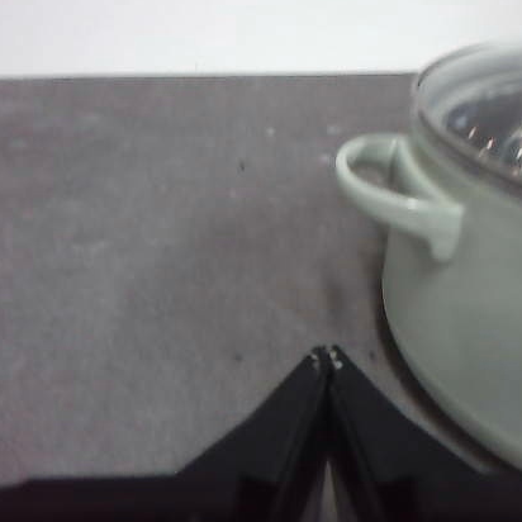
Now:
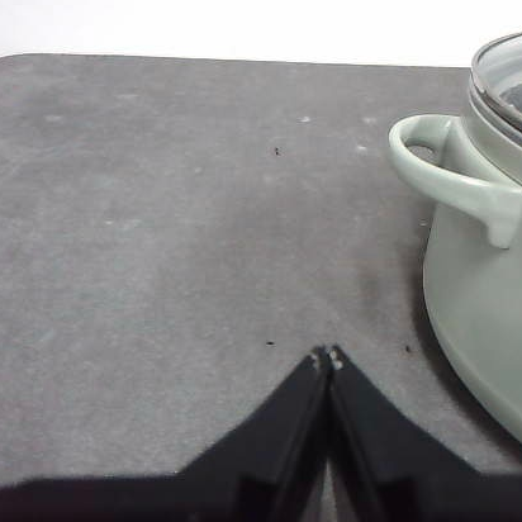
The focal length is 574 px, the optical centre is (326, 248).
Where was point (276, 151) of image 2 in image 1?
[242, 165]
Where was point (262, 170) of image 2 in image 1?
[228, 186]
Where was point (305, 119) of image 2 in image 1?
[270, 132]
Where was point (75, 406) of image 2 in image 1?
[47, 432]
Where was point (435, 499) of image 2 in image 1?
on the gripper
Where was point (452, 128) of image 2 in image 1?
[398, 148]
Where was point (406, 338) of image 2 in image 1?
[370, 346]
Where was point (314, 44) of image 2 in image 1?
[277, 56]
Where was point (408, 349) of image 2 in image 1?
[372, 355]
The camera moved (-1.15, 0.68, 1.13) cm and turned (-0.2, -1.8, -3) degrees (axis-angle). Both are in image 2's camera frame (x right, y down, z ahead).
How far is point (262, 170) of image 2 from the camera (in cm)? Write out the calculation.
Match in image 1: (228, 186)
Lens distortion: small
Without the rotation = (228, 186) rotated by (0.2, 1.8, 3) degrees = (250, 180)
Parallax in x = 250 - 262 = -12 px
Pixels from centre = 250 - 326 = -76 px
Depth = (focal length · move right - pixels from centre · move ahead) / parallax = (574 · (-1.15) - (-76) · 1.13) / (-12) = (-660.1 - (-85.88)) / (-12) = -574.22 / (-12) = 47.9 cm
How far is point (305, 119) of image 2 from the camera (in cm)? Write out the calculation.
Match in image 1: (270, 132)
Lens distortion: small
Without the rotation = (270, 132) rotated by (0.2, 1.8, 3) degrees = (294, 128)
Parallax in x = 294 - 305 = -11 px
Pixels from centre = 294 - 326 = -32 px
Depth = (focal length · move right - pixels from centre · move ahead) / parallax = (574 · (-1.15) - (-32) · 1.13) / (-11) = (-660.1 - (-36.16)) / (-11) = -623.94 / (-11) = 56.7 cm
